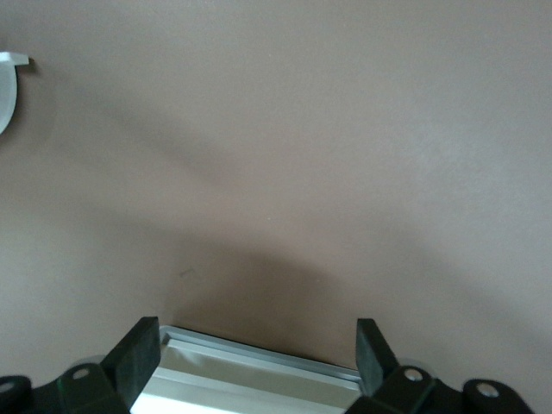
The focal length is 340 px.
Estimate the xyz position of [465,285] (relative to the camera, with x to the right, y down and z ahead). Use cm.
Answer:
(22.6, 9.0, 40.2)

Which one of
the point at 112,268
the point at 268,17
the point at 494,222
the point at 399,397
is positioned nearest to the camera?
the point at 399,397

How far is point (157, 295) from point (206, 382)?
0.12m

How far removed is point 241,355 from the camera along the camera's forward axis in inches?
16.48

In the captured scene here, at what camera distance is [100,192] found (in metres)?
0.37

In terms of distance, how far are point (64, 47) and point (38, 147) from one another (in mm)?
108

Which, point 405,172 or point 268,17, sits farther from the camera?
point 405,172

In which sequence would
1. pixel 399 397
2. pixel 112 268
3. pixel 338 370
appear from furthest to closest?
pixel 338 370 → pixel 112 268 → pixel 399 397

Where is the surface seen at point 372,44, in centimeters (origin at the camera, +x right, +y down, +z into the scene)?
(8.9, -15.9, 31.7)

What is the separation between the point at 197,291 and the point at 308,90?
266 mm

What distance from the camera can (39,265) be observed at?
399 mm

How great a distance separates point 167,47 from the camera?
32.1cm

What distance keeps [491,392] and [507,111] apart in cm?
33.3

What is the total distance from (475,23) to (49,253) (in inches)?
20.33

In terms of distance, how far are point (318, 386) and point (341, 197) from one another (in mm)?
242

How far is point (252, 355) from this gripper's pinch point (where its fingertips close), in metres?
0.29

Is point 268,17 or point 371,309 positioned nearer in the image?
point 268,17

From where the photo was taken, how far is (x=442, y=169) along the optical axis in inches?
14.02

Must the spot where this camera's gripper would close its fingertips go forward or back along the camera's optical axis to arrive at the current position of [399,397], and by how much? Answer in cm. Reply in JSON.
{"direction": "back", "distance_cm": 7.0}

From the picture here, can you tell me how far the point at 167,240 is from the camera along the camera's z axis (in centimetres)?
38.7

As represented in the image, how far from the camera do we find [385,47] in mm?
318

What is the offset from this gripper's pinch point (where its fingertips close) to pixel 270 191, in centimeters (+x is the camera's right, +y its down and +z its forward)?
(0.1, -8.4, 20.2)

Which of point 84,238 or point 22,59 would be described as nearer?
point 22,59

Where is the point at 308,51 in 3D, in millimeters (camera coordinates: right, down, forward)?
(28, -153, 320)

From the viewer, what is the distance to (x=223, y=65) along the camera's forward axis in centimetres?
32.5

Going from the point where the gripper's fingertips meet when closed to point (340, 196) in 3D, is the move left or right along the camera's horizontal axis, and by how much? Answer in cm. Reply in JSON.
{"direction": "right", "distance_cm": 7.8}

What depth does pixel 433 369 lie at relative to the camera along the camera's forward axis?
0.45m
